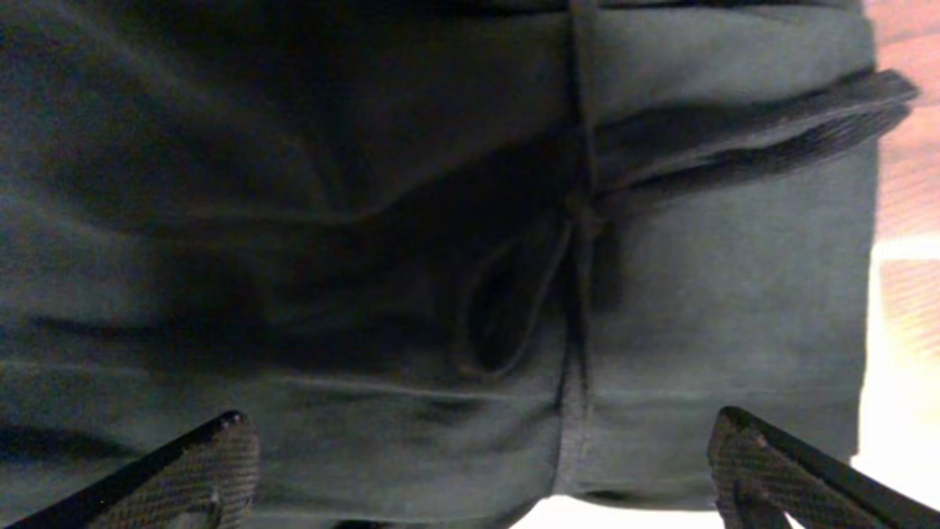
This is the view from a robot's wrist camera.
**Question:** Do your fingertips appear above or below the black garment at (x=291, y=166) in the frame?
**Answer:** below

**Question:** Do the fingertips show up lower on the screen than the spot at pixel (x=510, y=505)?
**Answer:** no

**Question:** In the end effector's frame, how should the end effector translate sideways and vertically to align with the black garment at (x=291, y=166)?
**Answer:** left by 5.7 cm, up by 3.4 cm

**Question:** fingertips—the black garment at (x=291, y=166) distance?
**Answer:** roughly 10.3 cm

